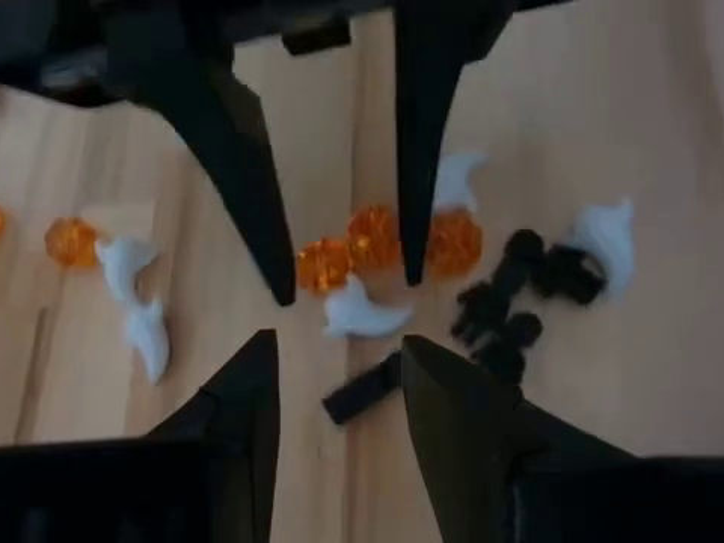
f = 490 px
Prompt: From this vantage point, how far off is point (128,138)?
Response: Approx. 23.2 cm

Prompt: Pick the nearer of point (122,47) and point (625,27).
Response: Point (122,47)

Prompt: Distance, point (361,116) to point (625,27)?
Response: Approx. 11.2 cm

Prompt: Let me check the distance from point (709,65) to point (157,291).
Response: Approx. 23.8 cm

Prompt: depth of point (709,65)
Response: Approx. 19.7 cm

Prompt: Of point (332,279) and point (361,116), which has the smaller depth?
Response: Point (332,279)

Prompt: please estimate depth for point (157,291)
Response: Approx. 20.6 cm

